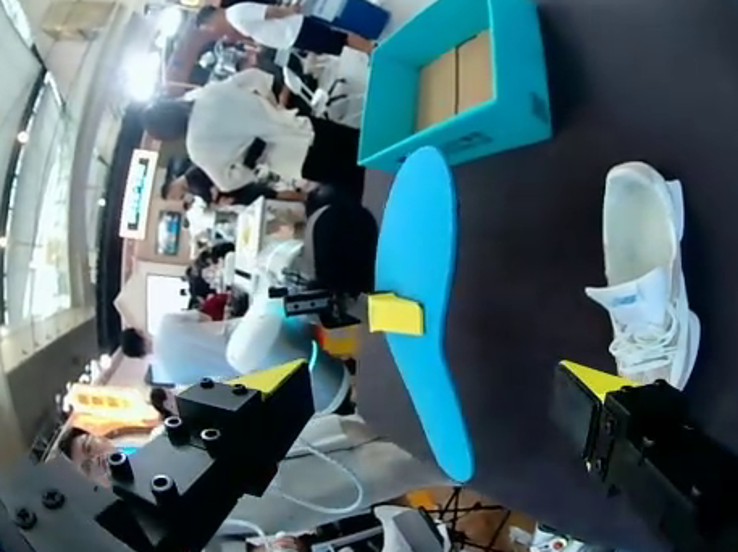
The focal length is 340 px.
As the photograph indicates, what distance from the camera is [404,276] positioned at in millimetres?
239

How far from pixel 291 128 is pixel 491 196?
1.266 meters

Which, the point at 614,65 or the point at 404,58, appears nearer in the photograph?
the point at 614,65

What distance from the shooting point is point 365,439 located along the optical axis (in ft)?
3.266

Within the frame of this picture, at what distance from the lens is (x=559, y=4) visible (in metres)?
0.383

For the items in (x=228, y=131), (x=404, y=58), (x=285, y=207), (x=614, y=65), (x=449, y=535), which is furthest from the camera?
(x=285, y=207)

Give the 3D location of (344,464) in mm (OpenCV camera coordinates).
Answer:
(-95, 563, 912)

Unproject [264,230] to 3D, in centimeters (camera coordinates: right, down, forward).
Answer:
(-82.0, -33.6, 253.3)

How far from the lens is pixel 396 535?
135.8 cm

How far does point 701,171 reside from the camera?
0.238 m

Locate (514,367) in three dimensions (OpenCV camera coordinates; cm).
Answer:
(22.6, 15.1, 49.5)

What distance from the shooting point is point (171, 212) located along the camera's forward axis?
608.6 centimetres

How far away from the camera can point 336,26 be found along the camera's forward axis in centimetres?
242.4

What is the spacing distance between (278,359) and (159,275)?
7191 millimetres

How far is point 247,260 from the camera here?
110.17 inches

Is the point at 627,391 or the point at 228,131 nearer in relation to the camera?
the point at 627,391

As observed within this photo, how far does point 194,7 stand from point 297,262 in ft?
22.312

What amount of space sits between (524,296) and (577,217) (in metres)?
0.148

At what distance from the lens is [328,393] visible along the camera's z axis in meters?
0.432

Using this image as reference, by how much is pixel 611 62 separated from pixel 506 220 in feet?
1.032

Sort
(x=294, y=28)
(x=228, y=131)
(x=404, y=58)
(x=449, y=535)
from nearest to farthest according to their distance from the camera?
(x=404, y=58), (x=449, y=535), (x=228, y=131), (x=294, y=28)

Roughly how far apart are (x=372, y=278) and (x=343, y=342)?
1779mm

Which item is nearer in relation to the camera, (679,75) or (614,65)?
(679,75)
